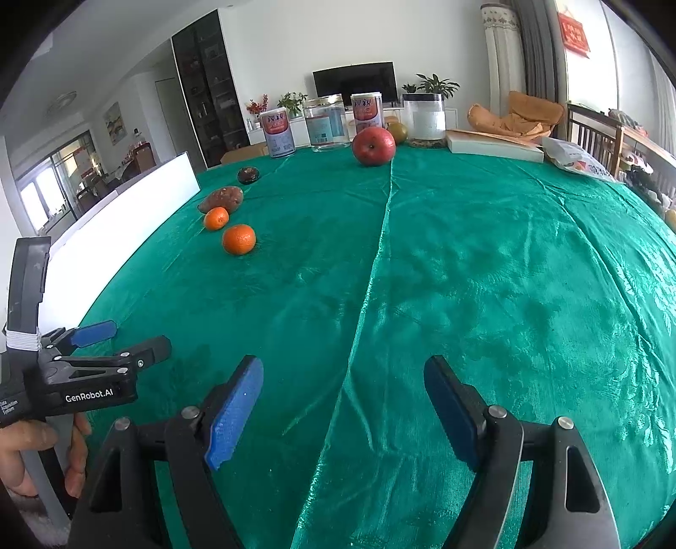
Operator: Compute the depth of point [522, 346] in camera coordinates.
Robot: Around 12.7 cm.
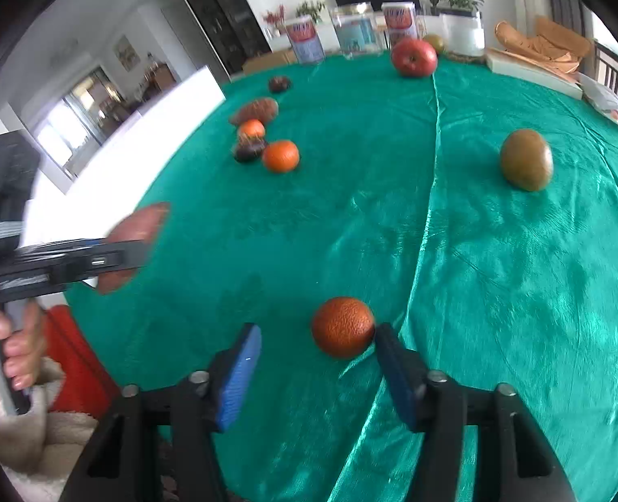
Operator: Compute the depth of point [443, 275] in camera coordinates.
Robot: Around 13.1 cm.
